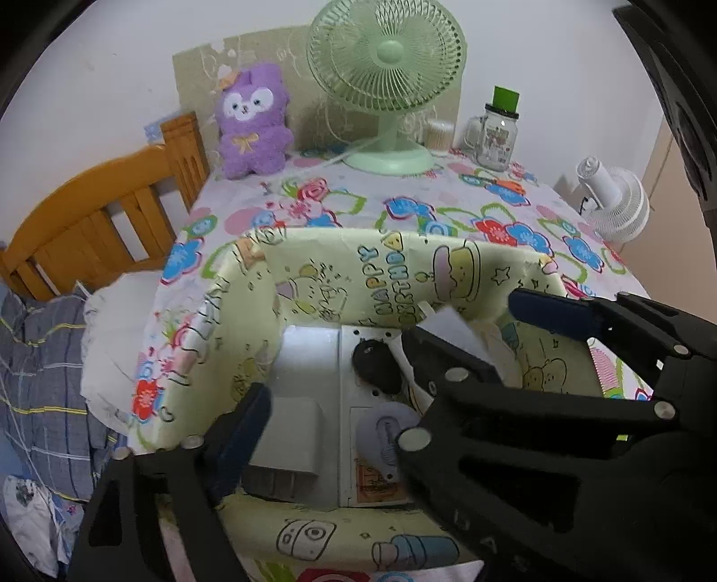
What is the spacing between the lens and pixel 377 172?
0.41m

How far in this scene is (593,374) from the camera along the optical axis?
3.76 inches

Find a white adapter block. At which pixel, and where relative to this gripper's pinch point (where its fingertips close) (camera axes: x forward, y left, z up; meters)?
(296, 430), offset (0.014, 0.037, -0.032)

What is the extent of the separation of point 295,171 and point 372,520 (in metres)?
0.48

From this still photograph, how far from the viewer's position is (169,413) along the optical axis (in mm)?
84

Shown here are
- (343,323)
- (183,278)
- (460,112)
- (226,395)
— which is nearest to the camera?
(226,395)

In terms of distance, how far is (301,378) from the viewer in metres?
0.19

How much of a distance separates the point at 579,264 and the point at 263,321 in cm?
39.8

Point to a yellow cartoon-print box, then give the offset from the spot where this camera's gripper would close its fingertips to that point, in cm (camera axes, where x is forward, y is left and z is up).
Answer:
(341, 269), offset (3.2, 1.2, 6.1)

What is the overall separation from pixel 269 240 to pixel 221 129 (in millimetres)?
397

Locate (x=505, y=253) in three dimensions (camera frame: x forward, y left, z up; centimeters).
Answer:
(14.7, -8.7, 3.6)

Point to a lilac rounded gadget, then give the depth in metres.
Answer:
(386, 430), 0.140 metres

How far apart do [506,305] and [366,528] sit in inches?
6.35

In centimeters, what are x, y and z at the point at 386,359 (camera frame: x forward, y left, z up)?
(17.1, -1.6, -2.9)

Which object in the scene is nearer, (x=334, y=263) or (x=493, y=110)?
(x=334, y=263)

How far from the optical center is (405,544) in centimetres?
6.1

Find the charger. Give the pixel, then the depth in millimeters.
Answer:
(453,327), 157 millimeters

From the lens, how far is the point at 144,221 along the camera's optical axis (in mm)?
466

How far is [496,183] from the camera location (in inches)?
16.73

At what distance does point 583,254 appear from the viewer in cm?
31.2
